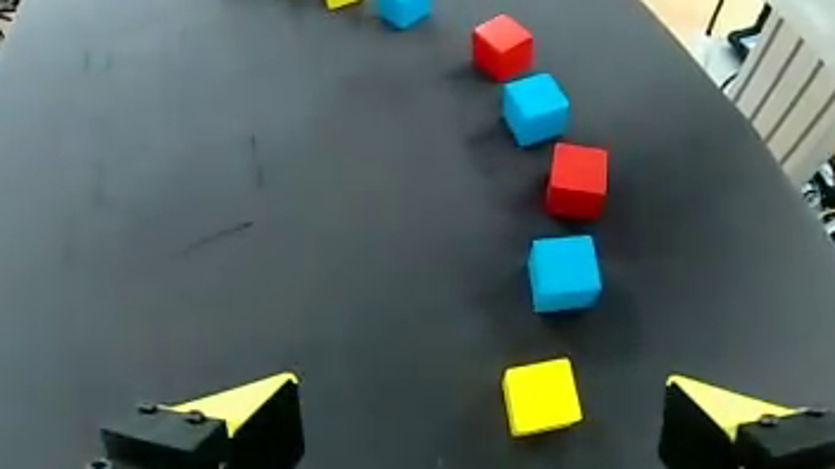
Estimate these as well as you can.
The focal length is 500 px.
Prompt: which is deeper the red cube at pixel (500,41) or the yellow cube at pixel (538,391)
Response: red cube

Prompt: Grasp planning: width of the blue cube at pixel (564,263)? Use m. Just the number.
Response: 0.035

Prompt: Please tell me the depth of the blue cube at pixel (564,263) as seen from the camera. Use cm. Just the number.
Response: 24.5

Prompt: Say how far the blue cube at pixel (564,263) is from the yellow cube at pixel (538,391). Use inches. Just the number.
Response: 2.6

